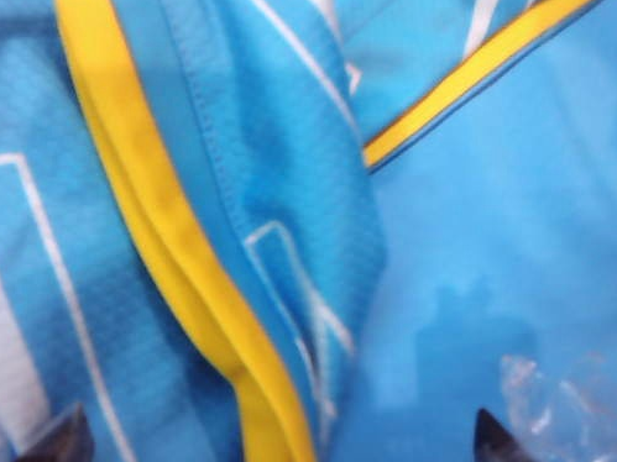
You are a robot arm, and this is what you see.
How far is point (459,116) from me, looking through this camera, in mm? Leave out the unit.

163

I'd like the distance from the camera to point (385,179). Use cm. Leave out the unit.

15.7

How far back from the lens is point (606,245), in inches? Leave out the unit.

6.5

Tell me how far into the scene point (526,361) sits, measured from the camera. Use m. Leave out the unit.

0.157

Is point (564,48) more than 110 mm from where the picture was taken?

yes

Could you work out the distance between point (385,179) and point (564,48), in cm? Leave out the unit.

7.4

